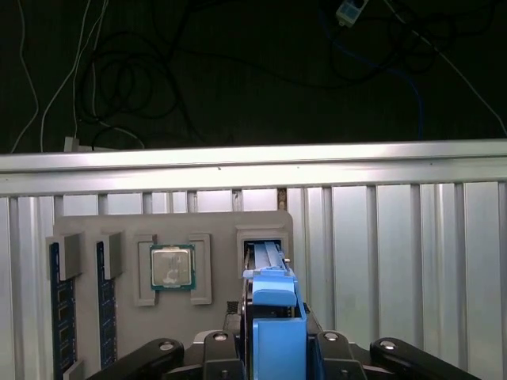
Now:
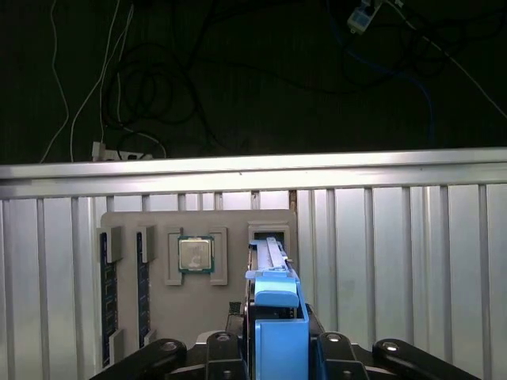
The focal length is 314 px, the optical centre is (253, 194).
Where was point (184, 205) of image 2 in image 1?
[150, 207]
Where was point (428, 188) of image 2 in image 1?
[440, 186]
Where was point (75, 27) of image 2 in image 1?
[45, 12]
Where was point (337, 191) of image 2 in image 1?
[334, 189]
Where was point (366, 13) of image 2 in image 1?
[355, 5]
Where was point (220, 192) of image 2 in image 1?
[194, 191]
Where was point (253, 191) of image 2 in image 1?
[234, 190]
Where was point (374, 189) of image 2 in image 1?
[378, 187]
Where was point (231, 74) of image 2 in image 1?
[215, 67]
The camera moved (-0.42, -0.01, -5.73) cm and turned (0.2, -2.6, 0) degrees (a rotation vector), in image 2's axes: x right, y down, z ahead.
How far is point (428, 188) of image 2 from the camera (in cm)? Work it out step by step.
Match in image 1: (440, 186)
Lens distortion: small
With the camera's turn undone = (440, 186) rotated by (-0.2, 2.6, 0) degrees = (460, 187)
Disparity in x = 460 − 428 = 32 px
Pixels from centre = 460 − 253 = 207 px
Depth = (focal length × move right − pixels from centre × move ahead) ÷ disparity = (314 × (-0.42) − 207 × (-5.73)) ÷ 32 = (-131.88 − (-1186.11)) ÷ 32 = 1054.23 ÷ 32 = 32.9 cm
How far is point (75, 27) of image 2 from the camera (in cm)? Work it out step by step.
Match in image 1: (45, 12)
Lens distortion: small
With the camera's turn undone = (45, 12) rotated by (-0.2, 2.6, 0) degrees = (65, 19)
Disparity in x = 65 − 75 = -10 px
Pixels from centre = 65 − 253 = -188 px
Depth = (focal length × move right − pixels from centre × move ahead) ÷ disparity = (314 × (-0.42) − (-188) × (-5.73)) ÷ (-10) = (-131.88 − 1077.24) ÷ (-10) = -1209.12 ÷ (-10) = 120.9 cm
